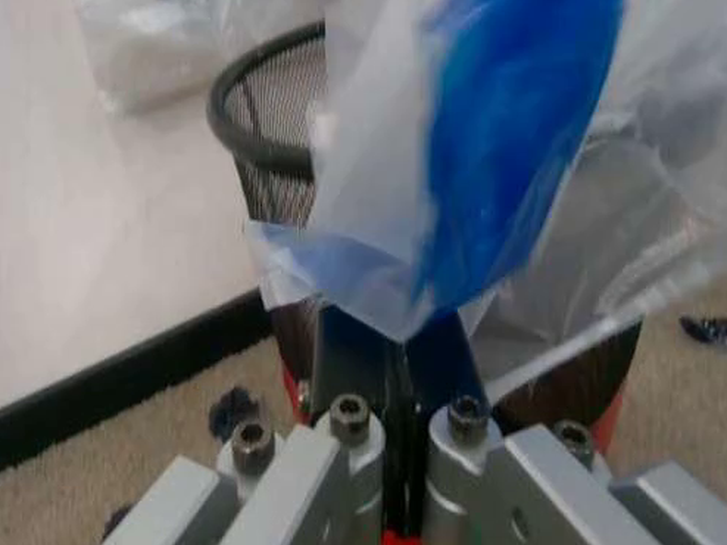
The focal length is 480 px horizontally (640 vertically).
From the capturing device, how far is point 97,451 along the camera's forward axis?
449 millimetres

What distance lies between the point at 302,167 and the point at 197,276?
0.353 metres

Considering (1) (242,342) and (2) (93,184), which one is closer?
(2) (93,184)

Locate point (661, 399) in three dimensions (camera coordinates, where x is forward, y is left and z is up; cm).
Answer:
(43.4, -26.3, -8.5)

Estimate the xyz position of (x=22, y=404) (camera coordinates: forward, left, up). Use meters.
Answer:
(0.432, 0.325, -0.094)

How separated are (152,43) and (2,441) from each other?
1.031ft

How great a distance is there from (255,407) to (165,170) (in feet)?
0.635

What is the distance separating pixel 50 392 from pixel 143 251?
136mm

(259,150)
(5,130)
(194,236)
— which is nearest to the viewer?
(259,150)

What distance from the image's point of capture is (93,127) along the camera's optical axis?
1.318ft

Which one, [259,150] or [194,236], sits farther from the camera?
[194,236]

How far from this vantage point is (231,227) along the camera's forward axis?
49.4cm

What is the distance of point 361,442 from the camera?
8.8cm

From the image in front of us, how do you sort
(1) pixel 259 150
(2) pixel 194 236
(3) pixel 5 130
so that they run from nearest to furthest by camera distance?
(1) pixel 259 150 → (3) pixel 5 130 → (2) pixel 194 236

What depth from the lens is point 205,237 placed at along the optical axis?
48.3 cm

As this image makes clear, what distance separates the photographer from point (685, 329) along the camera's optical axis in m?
0.491

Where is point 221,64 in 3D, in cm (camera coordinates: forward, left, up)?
(42.6, 12.8, 14.0)

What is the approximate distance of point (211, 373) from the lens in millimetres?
512

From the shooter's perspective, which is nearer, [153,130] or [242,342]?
[153,130]

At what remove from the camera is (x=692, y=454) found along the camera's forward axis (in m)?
0.393

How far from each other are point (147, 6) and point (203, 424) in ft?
0.945

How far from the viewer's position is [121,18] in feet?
1.217

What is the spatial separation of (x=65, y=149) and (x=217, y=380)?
22.2 cm
